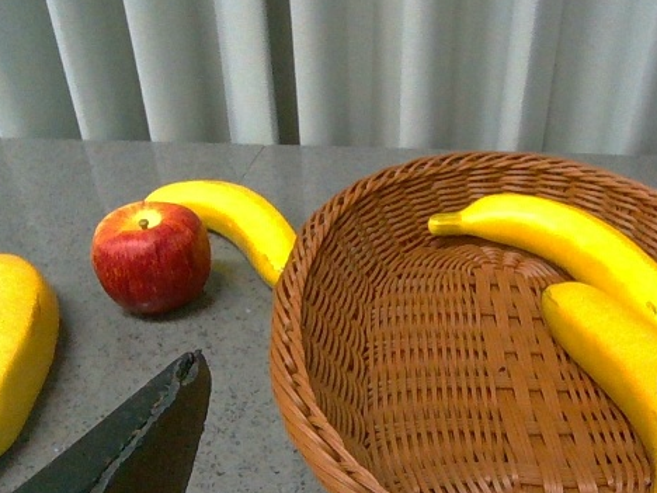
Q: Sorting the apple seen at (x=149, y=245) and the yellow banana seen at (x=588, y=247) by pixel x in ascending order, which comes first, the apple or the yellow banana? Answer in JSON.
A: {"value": "the apple"}
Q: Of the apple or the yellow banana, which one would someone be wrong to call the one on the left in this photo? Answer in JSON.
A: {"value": "the yellow banana"}
